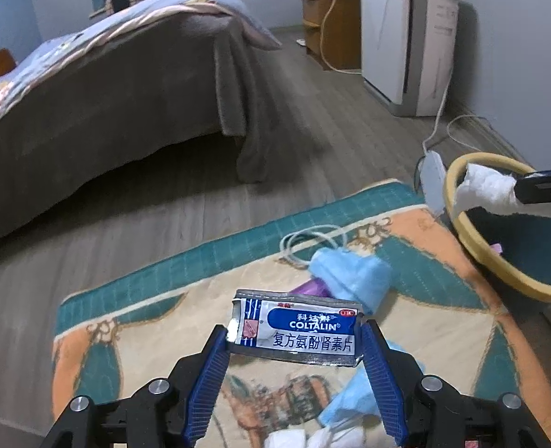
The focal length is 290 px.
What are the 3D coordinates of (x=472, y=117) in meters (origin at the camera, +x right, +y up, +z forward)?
(0.720, 0.426, 0.846)

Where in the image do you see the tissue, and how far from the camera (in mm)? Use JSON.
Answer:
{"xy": [486, 188], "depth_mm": 177}

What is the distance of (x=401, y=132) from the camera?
2.932 feet

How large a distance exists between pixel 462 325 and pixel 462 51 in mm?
1079

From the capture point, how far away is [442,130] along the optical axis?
2.937 ft

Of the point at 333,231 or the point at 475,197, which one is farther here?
the point at 333,231

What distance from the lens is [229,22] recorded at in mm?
547

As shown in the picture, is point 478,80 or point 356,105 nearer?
point 478,80

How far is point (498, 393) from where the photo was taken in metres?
0.163

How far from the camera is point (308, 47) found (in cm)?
159.7

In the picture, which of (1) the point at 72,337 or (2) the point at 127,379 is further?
(1) the point at 72,337

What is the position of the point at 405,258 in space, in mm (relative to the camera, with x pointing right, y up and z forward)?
(137, -34, 280)

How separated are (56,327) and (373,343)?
38.6cm

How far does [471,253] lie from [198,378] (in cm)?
29.2

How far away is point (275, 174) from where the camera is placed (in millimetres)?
791

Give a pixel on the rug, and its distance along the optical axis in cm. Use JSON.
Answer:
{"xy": [133, 323], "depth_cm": 27.2}

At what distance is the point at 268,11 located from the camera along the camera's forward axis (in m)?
2.440

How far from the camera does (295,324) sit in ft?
0.361

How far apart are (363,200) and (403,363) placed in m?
0.271
